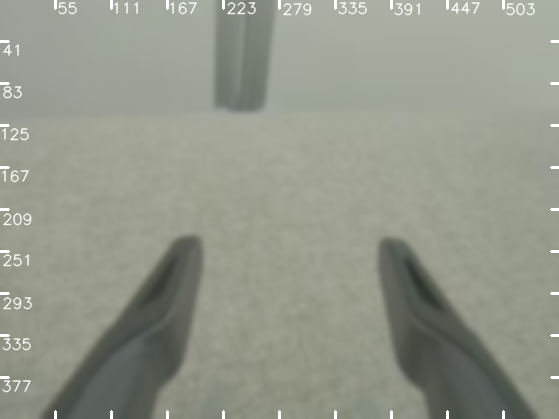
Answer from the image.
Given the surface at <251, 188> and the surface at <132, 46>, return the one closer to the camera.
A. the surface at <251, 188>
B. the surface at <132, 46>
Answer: A.
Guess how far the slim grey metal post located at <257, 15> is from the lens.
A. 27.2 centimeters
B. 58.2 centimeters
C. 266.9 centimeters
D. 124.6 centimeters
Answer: B.
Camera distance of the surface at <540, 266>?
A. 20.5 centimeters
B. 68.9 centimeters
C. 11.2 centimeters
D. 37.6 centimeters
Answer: A.
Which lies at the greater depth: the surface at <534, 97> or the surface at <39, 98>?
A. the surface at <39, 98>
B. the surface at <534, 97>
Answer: B.
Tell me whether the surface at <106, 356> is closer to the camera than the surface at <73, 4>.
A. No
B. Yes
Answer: B.
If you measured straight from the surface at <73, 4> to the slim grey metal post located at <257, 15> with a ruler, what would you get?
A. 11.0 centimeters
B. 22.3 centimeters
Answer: B.
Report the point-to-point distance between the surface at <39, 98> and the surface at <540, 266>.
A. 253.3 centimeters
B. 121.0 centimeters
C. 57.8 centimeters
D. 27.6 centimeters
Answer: C.
